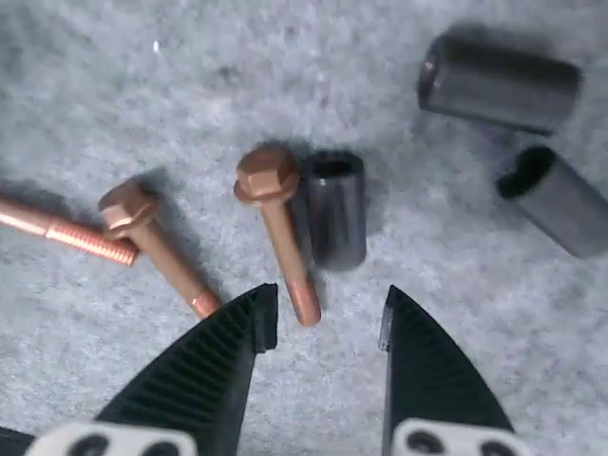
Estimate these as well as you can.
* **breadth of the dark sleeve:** 1.7 centimeters
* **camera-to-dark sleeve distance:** 12.4 centimeters
